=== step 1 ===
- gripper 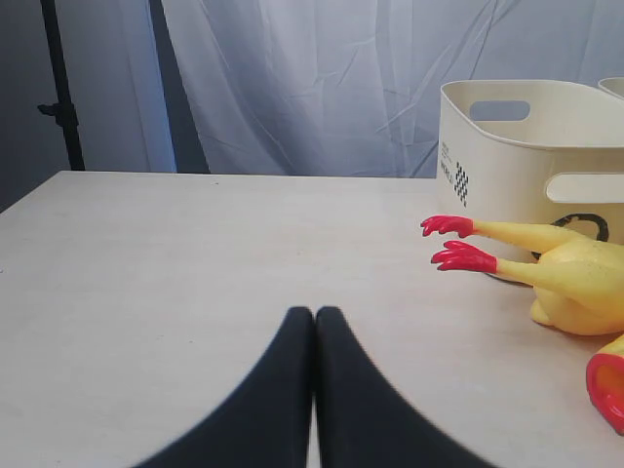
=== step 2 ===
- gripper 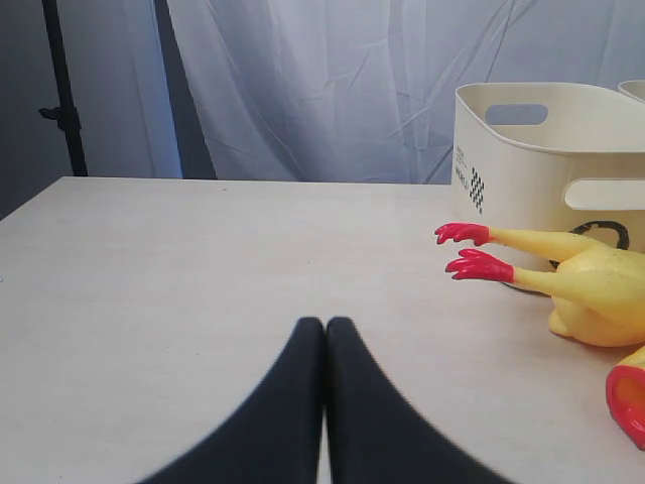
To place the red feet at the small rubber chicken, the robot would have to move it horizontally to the right in the image.
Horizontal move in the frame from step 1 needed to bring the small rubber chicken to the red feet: left.
